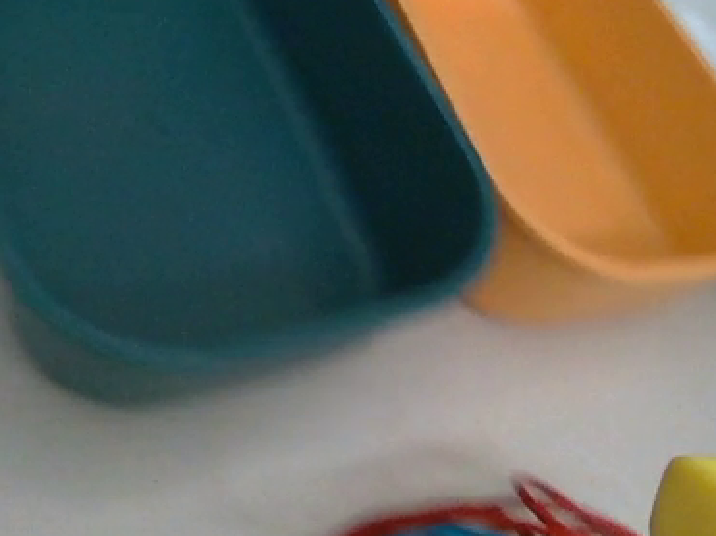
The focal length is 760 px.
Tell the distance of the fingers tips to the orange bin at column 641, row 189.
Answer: 13.5 inches
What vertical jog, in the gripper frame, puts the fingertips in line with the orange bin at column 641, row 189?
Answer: down by 3.1 inches
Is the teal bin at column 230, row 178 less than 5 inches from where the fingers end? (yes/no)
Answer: no
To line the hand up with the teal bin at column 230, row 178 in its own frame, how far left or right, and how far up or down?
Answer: left by 0.6 inches, down by 1.8 inches
